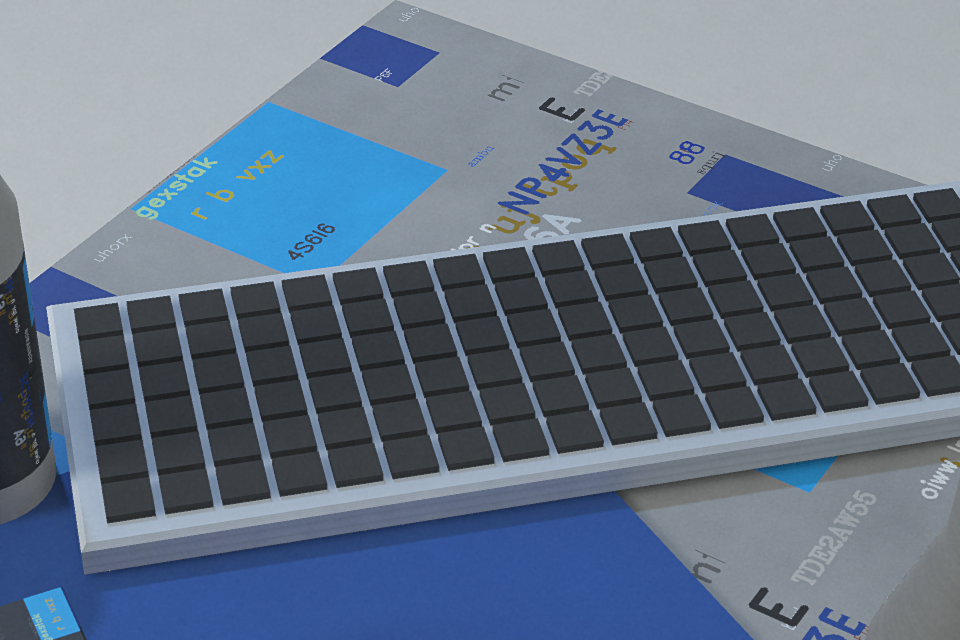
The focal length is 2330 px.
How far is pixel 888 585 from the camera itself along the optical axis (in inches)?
29.94

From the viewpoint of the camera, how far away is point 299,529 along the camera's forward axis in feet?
2.516

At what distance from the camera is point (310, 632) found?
74.1 cm

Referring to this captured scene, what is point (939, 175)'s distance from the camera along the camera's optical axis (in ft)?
7.237

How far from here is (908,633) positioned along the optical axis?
1.748ft

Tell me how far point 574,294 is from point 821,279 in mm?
92

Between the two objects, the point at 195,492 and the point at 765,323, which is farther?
the point at 765,323

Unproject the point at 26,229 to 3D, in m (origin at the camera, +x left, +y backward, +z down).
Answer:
(0.416, -2.131, -0.083)

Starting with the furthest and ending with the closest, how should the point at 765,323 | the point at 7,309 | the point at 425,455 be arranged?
the point at 765,323 > the point at 425,455 > the point at 7,309

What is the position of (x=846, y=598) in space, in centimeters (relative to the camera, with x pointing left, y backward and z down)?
(-11.9, -75.6, 9.1)

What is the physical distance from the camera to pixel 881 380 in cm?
81.2

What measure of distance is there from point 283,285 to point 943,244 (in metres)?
0.248

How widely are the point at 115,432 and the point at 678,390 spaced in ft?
0.636

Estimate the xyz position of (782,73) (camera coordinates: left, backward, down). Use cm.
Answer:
(-30.5, -234.1, -24.8)

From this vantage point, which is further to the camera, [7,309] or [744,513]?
[744,513]

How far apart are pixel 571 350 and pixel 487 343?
30 mm

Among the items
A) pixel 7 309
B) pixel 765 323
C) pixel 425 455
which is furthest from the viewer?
pixel 765 323

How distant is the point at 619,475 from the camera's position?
0.785 meters

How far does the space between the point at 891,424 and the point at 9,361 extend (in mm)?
299

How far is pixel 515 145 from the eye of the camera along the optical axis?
0.954 m

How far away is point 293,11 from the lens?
2428 mm

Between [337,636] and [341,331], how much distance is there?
0.137 meters
